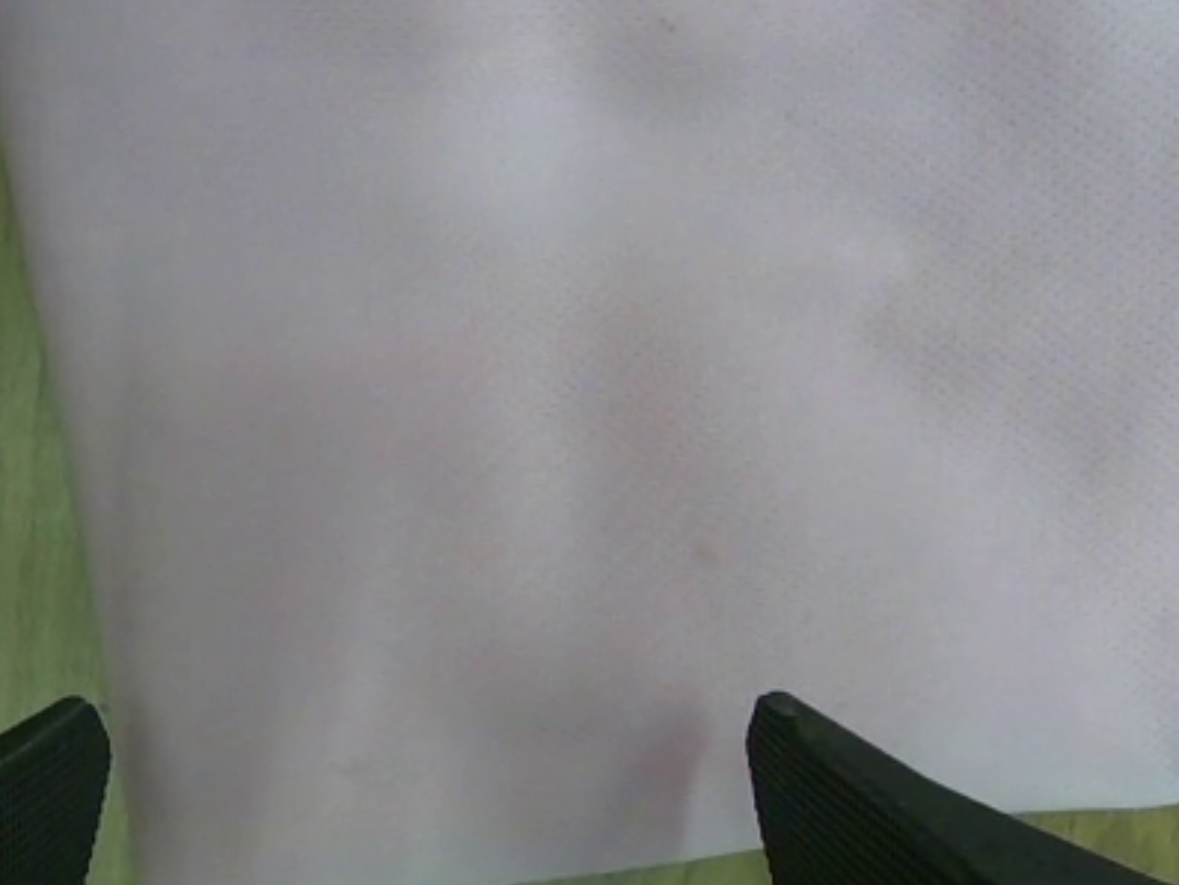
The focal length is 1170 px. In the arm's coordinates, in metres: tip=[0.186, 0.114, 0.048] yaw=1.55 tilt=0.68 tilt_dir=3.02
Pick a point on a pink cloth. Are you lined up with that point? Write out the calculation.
Pink cloth: at (625, 295)
Going straight down, the gripper lands at: (408, 649)
Gap right in the picture ≈ 0.034 m
Gap up in the picture ≈ 0.055 m
Picture right, in the arm's axes = (cos(yaw), sin(yaw)) = (cos(1.55), sin(1.55)) = (0.021, 1.000)
Picture up, in the arm's axes = (-sin(yaw), cos(yaw)) = (-1.000, 0.021)
Move = gap right × picture right + gap up × picture up = 0.034 × (0.021, 1.000) + 0.055 × (-1.000, 0.021) = (-0.054, 0.035) m
Goal = tip + move = (0.186, 0.114) + (-0.054, 0.035) = (0.132, 0.149) m
Distance to move = √((-0.054)² + 0.035²) = 0.064 m
Lined up (within 0.02 m)? 0.064 ≥ 0.02, so no
